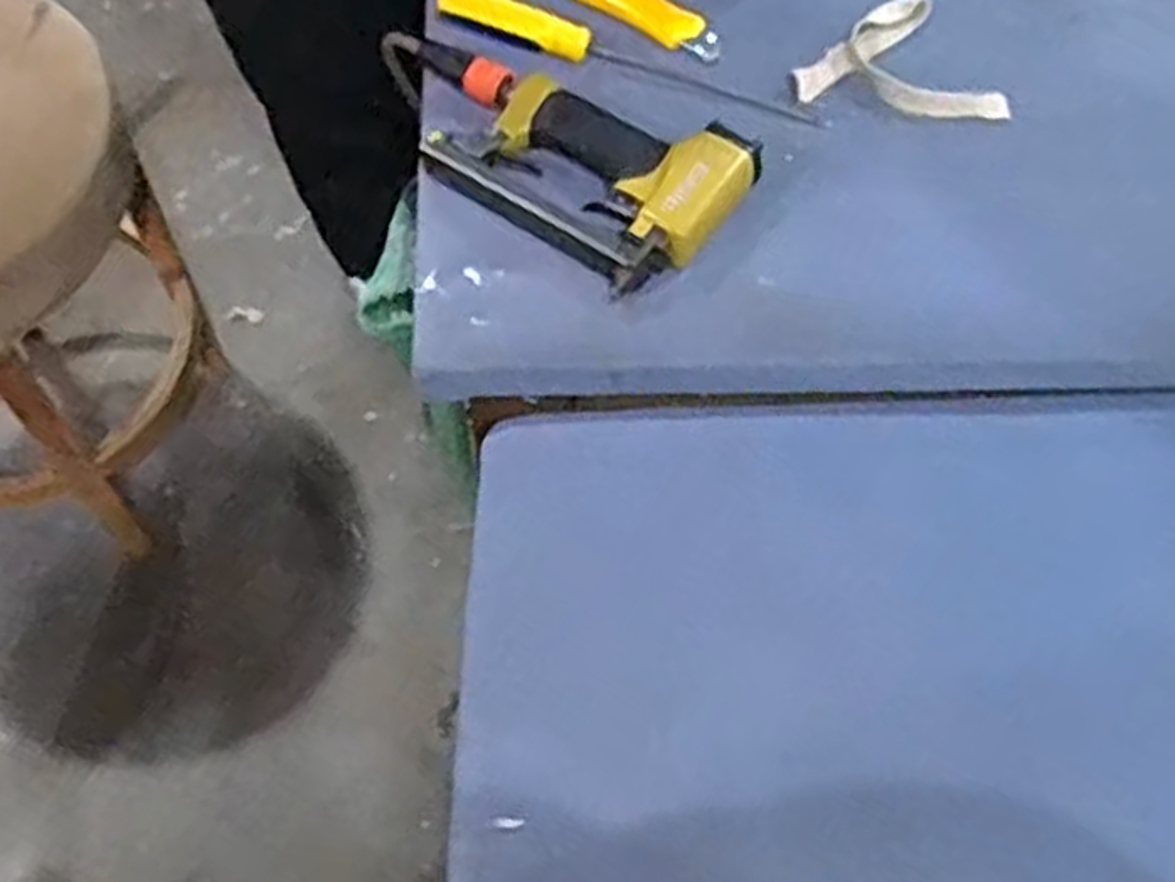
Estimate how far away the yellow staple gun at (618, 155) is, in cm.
78.0
